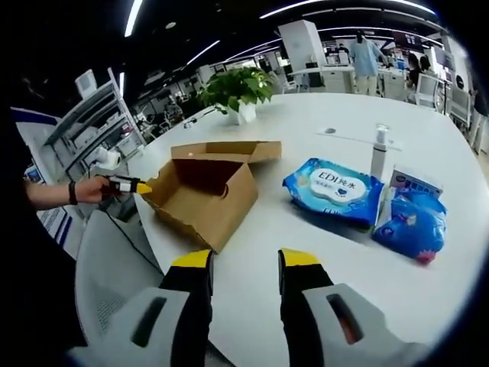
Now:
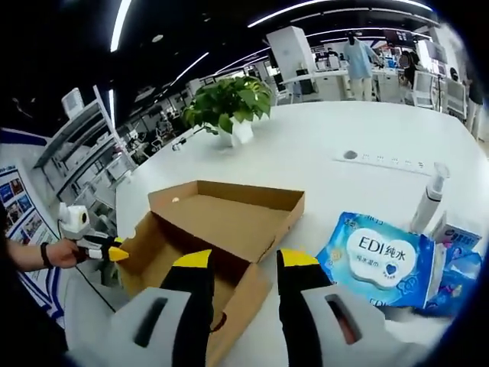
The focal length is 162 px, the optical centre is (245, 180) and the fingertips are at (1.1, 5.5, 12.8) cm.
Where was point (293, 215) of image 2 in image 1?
[272, 152]
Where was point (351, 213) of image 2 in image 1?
[315, 158]
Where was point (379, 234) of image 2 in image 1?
[336, 172]
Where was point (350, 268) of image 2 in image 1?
[310, 188]
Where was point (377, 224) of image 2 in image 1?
[335, 166]
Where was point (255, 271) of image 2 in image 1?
[247, 168]
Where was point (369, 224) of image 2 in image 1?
[329, 166]
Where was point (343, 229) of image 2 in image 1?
[309, 168]
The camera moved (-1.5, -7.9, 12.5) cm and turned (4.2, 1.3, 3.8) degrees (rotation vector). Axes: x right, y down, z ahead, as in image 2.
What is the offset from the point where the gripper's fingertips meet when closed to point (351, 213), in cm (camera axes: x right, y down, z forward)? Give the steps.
Same point in image 1: (315, 158)
Lens distortion: too large to triangulate
Estimated depth ≈ 19.4 cm
Right of the camera ≈ 15.3 cm
Down from the camera ≈ 4.8 cm
Offset = (right, down, depth) - fingertips = (15.3, 4.8, 19.4) - (1.1, 5.5, 12.8) = (14.2, -0.7, 6.6) cm
Would closing now pinch that exact spot? no
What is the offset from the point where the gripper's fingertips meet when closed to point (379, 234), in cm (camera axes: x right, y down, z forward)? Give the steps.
Same point in image 1: (336, 172)
Lens distortion: too large to triangulate
Estimated depth ≈ 15.2 cm
Right of the camera ≈ 18.1 cm
Down from the camera ≈ 7.2 cm
Offset = (right, down, depth) - fingertips = (18.1, 7.2, 15.2) - (1.1, 5.5, 12.8) = (17.0, 1.7, 2.4) cm
Would closing now pinch that exact spot? no
